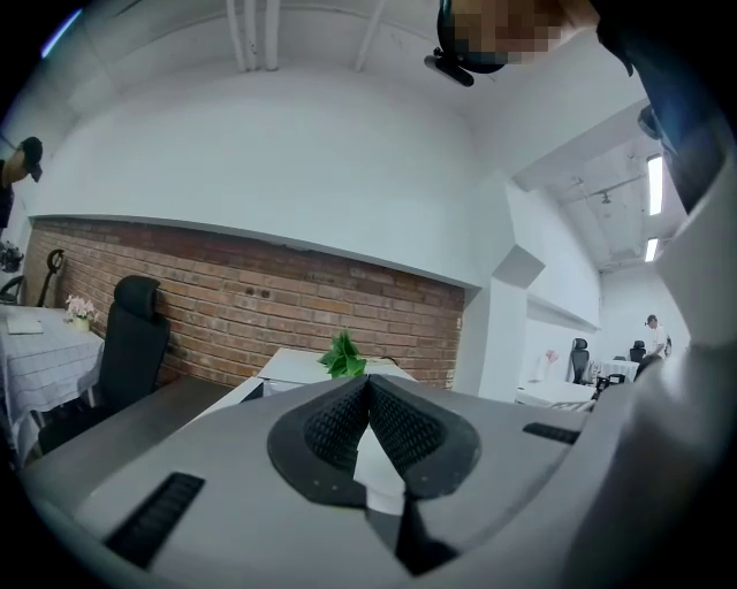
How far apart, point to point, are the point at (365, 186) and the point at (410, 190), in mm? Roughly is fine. 237 mm
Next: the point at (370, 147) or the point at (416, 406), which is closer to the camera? The point at (416, 406)
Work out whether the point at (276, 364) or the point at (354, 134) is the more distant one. The point at (354, 134)
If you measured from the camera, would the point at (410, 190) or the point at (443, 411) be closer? The point at (443, 411)
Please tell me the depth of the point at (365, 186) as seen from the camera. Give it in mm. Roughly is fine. 711 mm
